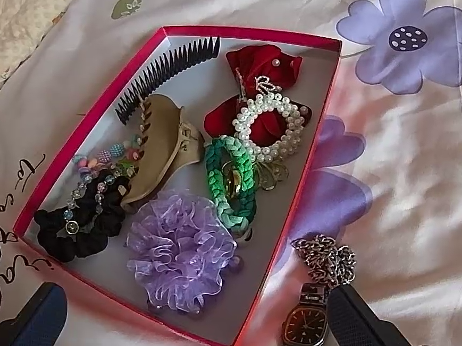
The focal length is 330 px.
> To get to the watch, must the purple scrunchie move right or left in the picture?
right
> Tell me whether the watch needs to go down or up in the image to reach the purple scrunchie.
up
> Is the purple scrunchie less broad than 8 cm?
yes
